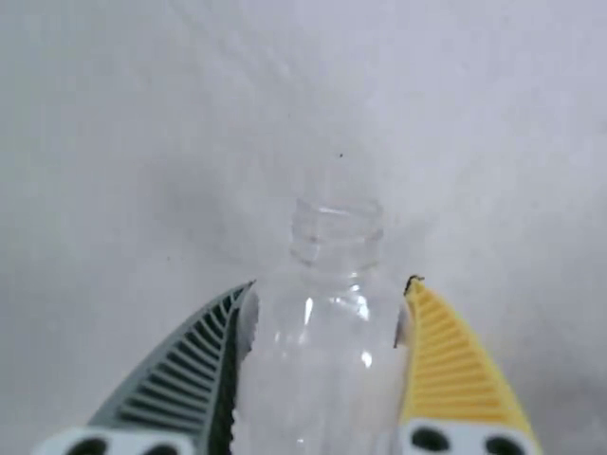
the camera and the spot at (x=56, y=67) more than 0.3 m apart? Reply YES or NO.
NO
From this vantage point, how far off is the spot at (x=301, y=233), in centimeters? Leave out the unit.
13.3
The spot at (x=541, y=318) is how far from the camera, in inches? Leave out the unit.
5.7
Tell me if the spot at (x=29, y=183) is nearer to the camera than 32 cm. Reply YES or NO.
YES
